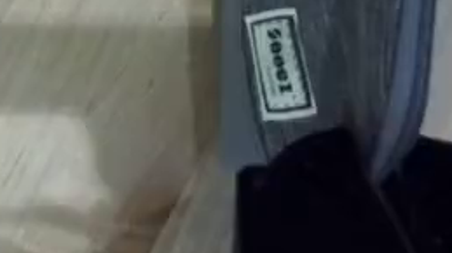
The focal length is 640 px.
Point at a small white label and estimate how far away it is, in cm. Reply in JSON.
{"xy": [285, 91], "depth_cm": 20.1}
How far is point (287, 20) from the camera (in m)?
0.199
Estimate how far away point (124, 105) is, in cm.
24.6
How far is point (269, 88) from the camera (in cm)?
20.3
